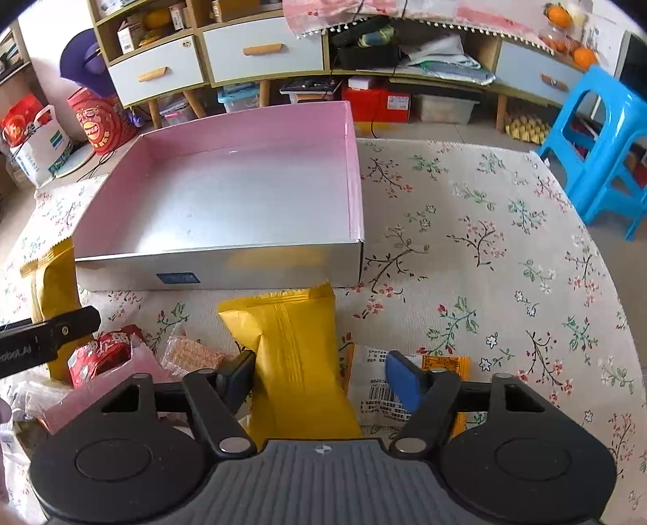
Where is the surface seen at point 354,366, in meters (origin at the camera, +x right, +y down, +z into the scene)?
(0.017, 0.046, 0.166)

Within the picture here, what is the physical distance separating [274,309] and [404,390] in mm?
70

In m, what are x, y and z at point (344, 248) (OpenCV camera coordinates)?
(0.011, -0.021, 0.165)

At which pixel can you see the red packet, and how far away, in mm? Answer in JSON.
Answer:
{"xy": [105, 351], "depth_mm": 146}

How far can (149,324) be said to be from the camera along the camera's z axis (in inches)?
7.73

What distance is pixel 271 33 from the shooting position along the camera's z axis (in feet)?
2.089

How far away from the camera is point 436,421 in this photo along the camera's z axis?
64mm

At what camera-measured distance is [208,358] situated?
0.517 ft

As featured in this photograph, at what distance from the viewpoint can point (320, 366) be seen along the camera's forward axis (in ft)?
0.407

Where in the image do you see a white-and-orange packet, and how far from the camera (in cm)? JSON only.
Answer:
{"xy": [380, 396], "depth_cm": 15.3}

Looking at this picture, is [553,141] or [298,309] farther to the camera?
[553,141]

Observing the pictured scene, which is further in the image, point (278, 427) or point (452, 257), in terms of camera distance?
point (452, 257)

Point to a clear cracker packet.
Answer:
[190,355]

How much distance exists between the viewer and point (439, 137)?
855 mm

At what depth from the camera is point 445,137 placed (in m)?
0.859

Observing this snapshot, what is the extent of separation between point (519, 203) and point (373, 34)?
73.3 centimetres

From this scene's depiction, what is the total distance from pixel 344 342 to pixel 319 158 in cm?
19.2

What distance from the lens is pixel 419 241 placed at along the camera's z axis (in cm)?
22.3

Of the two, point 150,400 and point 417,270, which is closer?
point 150,400

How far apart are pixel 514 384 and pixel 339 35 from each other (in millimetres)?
940
